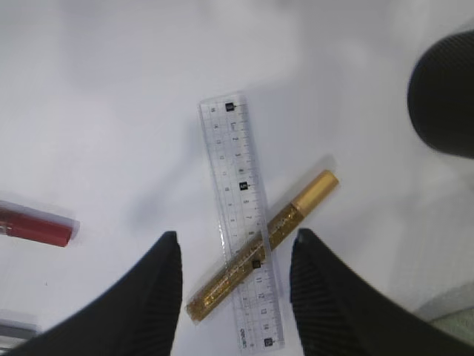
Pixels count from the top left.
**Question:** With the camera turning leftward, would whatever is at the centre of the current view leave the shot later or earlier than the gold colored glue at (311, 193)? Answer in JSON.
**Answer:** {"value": "later"}

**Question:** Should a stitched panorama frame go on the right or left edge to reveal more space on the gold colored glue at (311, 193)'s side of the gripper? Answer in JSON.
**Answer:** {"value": "right"}

